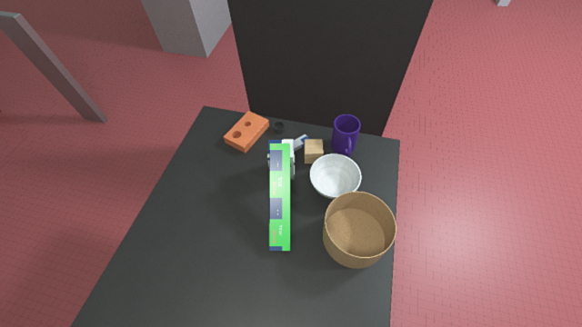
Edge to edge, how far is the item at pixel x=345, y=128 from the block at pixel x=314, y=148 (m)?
0.030
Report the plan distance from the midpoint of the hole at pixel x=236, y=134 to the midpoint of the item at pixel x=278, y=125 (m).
0.122
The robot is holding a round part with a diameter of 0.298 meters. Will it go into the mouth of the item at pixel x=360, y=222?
Nope
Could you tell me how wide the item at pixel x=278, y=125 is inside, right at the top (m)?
0.031
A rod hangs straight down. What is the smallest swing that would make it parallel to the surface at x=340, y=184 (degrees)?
88
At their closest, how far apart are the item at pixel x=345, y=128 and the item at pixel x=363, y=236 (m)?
0.122
